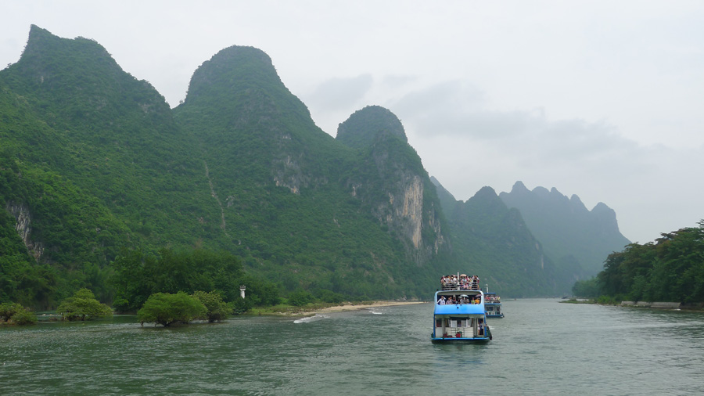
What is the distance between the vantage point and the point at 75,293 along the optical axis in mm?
74000

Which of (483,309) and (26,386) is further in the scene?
(483,309)

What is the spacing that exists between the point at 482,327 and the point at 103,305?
182 feet

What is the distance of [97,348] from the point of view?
39.3 metres

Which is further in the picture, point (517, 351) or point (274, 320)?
point (274, 320)

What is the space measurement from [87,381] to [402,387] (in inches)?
628

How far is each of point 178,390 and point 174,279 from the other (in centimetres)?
5641

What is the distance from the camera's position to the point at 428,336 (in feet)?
170

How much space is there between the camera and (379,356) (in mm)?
36812

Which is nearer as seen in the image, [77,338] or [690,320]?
[77,338]

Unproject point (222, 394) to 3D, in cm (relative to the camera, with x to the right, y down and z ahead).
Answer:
(-584, 887, 2355)

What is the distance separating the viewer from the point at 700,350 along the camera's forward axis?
37.8 metres

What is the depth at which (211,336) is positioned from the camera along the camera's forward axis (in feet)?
161

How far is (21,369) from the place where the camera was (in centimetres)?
3002

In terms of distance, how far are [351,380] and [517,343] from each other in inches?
905

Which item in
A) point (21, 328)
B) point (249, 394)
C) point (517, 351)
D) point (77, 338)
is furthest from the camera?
point (21, 328)

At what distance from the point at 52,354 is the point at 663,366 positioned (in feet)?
130

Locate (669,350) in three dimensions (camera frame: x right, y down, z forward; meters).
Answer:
(23.37, 11.18, 38.38)

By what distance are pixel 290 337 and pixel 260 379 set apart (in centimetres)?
2280

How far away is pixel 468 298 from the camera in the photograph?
4594cm

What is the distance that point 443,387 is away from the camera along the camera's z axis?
25.5 meters

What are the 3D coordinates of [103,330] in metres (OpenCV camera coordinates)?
(-25.90, 13.82, 54.44)

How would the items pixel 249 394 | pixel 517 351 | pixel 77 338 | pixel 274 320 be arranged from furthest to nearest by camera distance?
pixel 274 320, pixel 77 338, pixel 517 351, pixel 249 394
